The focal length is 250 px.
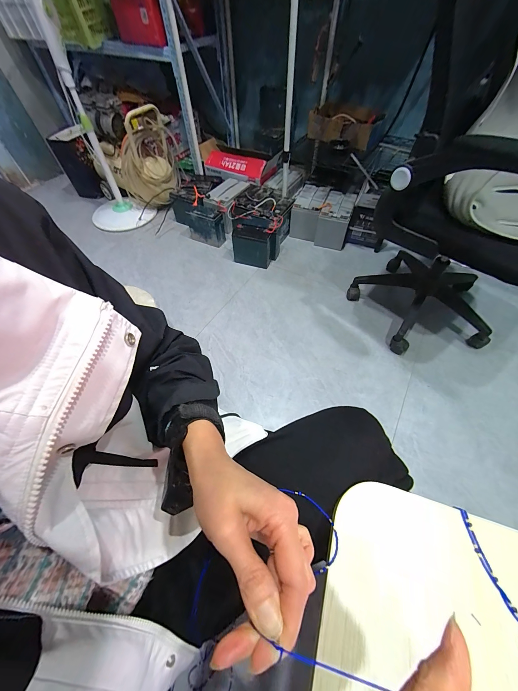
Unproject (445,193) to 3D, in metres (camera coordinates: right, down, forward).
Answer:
(0.484, -0.393, 0.659)

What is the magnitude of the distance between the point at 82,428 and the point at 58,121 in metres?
2.429

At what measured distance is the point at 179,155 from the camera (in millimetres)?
1617

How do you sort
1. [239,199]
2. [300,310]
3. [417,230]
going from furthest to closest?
[239,199] > [300,310] > [417,230]

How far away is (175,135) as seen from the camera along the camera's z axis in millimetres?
1552

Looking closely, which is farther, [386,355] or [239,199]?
[239,199]

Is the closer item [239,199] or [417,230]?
[417,230]

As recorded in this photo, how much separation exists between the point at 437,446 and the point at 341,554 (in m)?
0.713

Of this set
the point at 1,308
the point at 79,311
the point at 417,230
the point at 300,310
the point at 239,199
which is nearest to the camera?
the point at 1,308

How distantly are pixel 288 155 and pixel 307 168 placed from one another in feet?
0.909

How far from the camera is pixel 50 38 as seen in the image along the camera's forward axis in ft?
3.317

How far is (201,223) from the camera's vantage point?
1325mm

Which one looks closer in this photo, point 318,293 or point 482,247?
point 482,247

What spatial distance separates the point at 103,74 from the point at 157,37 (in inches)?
23.41

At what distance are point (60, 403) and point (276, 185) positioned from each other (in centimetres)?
154.9

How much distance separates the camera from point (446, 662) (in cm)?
11.0

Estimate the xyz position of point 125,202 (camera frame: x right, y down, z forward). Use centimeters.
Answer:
(-81.7, -87.6, 155.2)

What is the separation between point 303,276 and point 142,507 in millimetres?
1152

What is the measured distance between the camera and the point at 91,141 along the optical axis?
4.289 feet

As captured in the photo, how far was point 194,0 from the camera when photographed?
1.170 m

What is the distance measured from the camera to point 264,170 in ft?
4.706

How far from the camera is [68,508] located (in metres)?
0.178

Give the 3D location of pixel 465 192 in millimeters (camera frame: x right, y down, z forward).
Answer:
(512, -380, 630)
